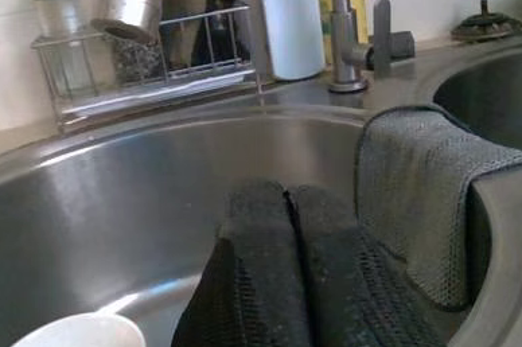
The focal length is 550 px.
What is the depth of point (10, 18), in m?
0.506
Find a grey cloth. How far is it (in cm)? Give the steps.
Location: (420, 163)
Opposite edges: (398, 256), (461, 128)
Apparent size = √((461 - 398)² + (256 - 128)²) = 143 px
Actual size ≈ 9.6 cm
Distance = focal length · actual size / apparent size = 550 · 9.6 / 143 = 36.9 cm
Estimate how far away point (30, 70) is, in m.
0.525
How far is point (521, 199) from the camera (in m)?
0.268
